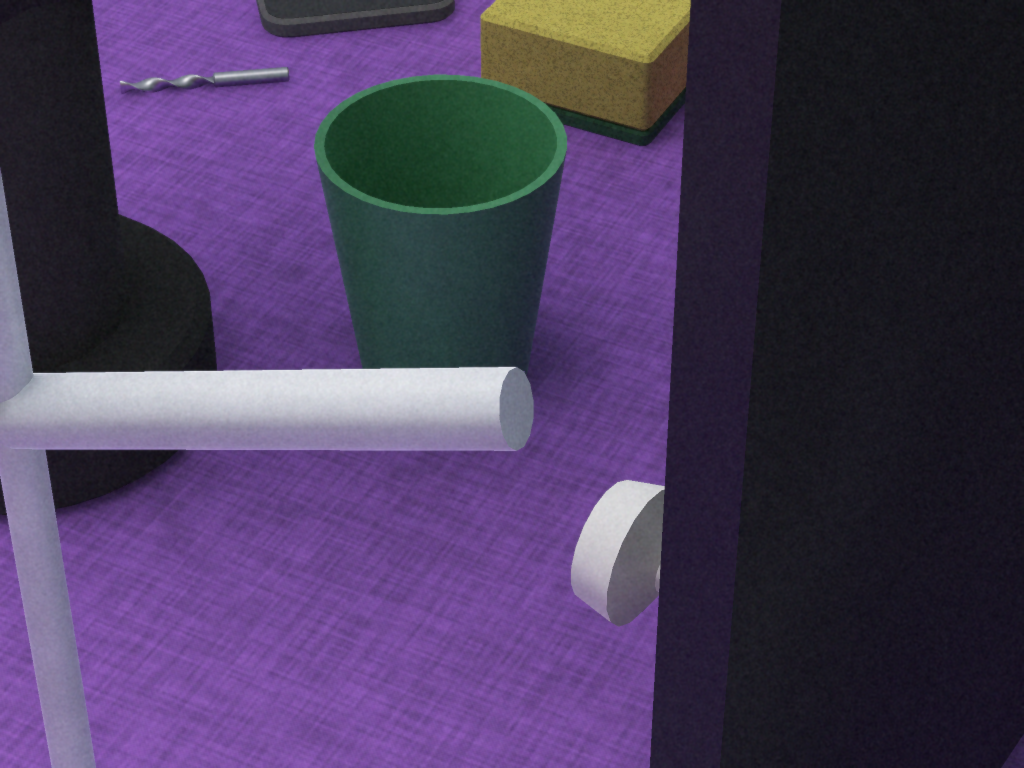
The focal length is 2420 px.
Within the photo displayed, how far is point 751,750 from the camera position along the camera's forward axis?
438 millimetres

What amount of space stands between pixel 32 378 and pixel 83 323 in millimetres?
296

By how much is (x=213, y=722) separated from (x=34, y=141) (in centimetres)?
16.5

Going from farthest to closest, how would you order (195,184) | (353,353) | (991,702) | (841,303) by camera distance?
(195,184) → (353,353) → (991,702) → (841,303)

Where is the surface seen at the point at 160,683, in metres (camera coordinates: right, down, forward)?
(-0.096, 0.081, 0.657)

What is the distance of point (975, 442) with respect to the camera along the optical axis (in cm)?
49.4

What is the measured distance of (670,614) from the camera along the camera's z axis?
1.348ft

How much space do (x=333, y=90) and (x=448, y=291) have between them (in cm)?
20.9

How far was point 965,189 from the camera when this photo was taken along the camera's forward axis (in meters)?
0.43

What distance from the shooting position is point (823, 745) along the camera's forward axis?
47.8 cm

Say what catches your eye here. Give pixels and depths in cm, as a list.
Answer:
- cup [442, 257]: 69.5 cm

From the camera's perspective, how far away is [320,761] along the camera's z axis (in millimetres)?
635

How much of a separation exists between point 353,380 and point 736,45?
0.290 feet

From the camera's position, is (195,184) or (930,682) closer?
(930,682)

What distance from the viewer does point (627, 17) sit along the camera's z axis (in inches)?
33.84

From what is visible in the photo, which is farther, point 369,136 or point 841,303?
point 369,136

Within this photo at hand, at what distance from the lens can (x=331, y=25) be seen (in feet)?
3.02

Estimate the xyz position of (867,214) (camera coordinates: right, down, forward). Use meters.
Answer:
(0.057, -0.027, 0.389)
